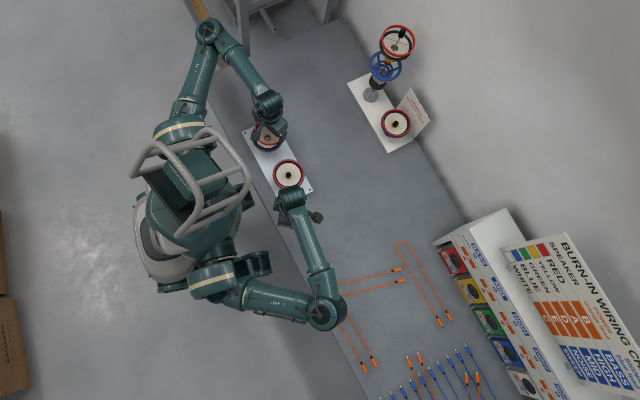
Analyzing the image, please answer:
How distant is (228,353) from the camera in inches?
88.33

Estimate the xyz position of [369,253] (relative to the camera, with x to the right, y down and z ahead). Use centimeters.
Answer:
(16.8, 18.2, 161.4)

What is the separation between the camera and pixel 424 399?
152.9 centimetres

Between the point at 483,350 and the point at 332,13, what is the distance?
1.340 m

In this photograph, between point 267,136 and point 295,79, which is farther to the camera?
point 295,79

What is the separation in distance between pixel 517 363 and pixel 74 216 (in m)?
2.026

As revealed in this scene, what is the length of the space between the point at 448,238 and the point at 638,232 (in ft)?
1.837

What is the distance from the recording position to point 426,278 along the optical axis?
1.614 m

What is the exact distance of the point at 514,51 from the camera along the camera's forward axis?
1.104 meters

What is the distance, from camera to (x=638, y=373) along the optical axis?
1051 mm

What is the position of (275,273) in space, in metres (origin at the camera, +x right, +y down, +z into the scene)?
(-0.220, 0.364, 2.352)

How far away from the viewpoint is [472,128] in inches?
55.20

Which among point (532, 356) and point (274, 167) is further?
point (274, 167)

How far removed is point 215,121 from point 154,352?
1.175 m

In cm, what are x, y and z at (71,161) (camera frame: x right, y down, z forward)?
(-123.2, -19.1, 235.6)

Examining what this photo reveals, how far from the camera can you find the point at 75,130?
2.393 meters

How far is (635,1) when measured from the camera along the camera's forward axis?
2.622 ft

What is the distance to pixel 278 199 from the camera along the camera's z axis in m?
1.219

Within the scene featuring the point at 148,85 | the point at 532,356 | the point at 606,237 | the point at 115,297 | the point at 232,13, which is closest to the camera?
the point at 606,237

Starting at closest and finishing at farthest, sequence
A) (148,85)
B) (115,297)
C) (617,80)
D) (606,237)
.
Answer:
(617,80) < (606,237) < (115,297) < (148,85)

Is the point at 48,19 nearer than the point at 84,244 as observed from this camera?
No

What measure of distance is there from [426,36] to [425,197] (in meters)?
0.555

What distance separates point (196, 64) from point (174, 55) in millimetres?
1277
